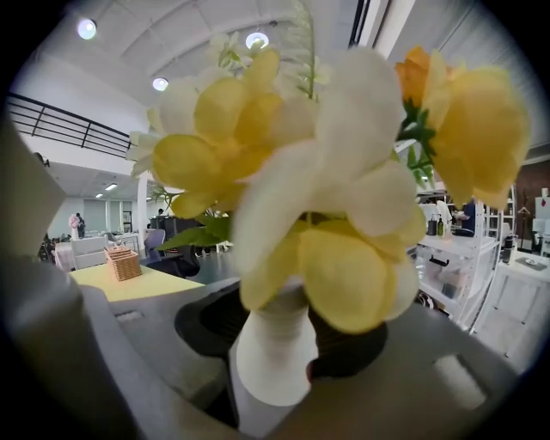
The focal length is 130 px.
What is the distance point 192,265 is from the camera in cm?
122.8

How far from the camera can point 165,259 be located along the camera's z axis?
36.33 inches

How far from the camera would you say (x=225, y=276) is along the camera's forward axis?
1.920 metres

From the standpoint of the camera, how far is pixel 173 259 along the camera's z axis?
38.49 inches

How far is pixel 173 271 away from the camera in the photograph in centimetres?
99.8

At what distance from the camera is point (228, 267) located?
2287 millimetres

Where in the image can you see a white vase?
(273,352)
